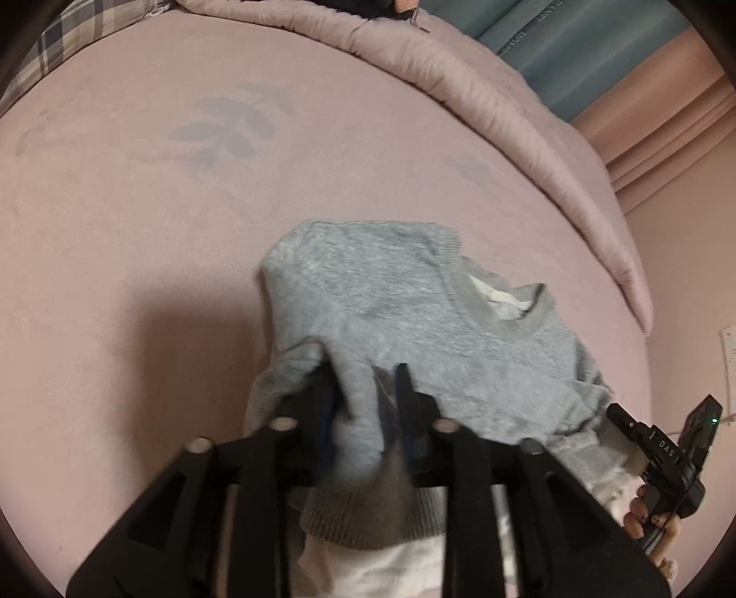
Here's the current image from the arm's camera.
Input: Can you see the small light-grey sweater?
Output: Yes.
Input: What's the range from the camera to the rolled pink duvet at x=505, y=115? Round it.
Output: 0.34 metres.
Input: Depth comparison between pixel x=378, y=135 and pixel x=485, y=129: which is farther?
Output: Pixel x=485, y=129.
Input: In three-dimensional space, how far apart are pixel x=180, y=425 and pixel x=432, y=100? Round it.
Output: 0.50 metres.
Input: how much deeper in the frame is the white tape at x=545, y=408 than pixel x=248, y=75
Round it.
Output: No white tape visible.
